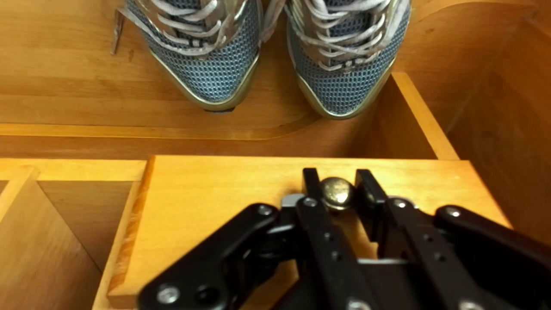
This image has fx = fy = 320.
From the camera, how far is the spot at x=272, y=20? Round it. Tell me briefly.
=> I'd say 23 cm.
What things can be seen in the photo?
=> Shoes, wooden furniture, a round metallic knob and a black gripper
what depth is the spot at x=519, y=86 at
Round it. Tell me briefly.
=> 29 cm.
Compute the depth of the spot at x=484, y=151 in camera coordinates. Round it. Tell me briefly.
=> Approximately 34 cm.
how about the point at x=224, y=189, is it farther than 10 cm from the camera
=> yes
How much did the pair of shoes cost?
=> Can't tell from the photo
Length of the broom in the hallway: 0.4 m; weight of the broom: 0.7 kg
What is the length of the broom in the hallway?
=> The broom in the hallway is 0.4 m long.
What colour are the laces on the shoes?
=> White
